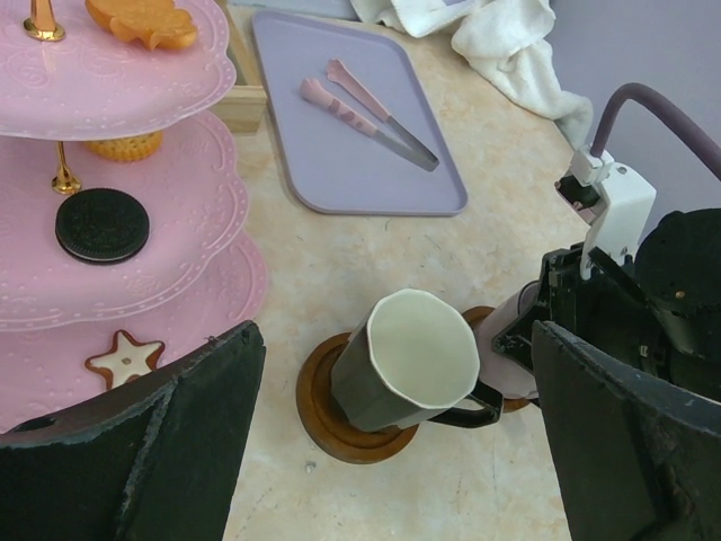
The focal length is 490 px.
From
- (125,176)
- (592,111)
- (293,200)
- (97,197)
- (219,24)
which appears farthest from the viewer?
(592,111)

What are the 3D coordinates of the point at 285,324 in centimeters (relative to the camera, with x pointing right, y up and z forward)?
(-6.3, -4.5, 42.0)

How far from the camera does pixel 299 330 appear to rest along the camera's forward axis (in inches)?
16.60

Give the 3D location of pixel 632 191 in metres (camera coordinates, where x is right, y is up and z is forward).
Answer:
(0.173, 0.050, 0.295)

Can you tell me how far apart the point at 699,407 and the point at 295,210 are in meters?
0.431

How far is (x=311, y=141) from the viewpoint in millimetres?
539

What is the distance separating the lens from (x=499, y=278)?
1.802 feet

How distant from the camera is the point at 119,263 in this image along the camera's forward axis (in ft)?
0.911

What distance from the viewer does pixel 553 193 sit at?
68.2 centimetres

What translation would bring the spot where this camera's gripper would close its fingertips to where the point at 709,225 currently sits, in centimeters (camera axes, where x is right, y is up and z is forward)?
(14.9, 4.0, 6.2)

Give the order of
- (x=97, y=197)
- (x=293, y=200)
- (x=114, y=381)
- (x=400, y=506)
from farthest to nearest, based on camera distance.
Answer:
(x=293, y=200) → (x=400, y=506) → (x=114, y=381) → (x=97, y=197)

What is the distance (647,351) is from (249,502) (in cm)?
28.0

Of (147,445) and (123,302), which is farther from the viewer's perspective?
(123,302)

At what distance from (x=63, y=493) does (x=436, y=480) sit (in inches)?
14.98

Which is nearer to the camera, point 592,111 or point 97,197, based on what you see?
point 97,197

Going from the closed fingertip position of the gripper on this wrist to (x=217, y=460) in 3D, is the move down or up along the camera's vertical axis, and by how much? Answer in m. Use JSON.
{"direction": "down", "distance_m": 0.024}

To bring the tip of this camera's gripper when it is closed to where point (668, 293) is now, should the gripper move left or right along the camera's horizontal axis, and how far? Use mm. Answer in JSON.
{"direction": "right", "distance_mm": 126}

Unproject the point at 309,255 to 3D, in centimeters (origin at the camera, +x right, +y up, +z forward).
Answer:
(-4.7, 1.4, 46.5)

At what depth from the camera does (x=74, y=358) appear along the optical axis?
34.2 cm

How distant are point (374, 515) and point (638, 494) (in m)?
0.324

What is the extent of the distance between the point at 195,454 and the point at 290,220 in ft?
1.267

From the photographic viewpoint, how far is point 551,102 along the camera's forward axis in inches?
29.68

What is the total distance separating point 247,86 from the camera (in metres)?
0.470

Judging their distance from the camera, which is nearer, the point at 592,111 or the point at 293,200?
the point at 293,200

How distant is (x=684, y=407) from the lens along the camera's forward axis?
0.081 meters

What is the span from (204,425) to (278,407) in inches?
11.31

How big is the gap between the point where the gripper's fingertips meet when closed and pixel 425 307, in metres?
0.196
